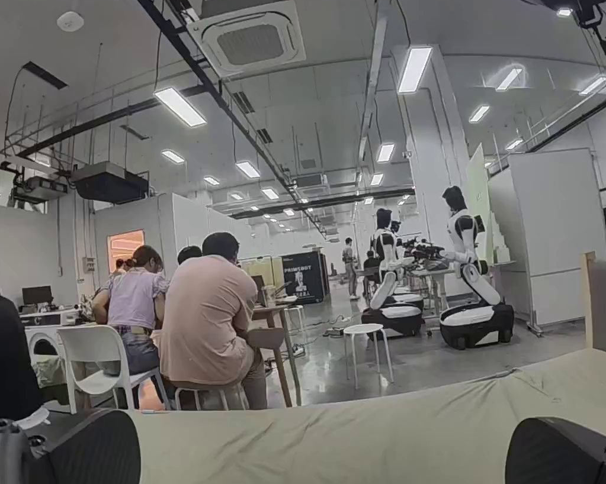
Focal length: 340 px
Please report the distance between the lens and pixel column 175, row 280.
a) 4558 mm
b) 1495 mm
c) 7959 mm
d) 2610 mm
b)
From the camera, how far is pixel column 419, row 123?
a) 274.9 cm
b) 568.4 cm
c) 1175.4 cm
b)
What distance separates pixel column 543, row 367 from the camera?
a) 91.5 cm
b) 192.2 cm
a)
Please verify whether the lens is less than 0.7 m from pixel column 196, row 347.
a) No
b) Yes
a)
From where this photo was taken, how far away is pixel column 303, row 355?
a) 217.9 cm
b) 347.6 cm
b)
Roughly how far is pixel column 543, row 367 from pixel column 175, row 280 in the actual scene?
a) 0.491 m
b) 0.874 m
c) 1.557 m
c)
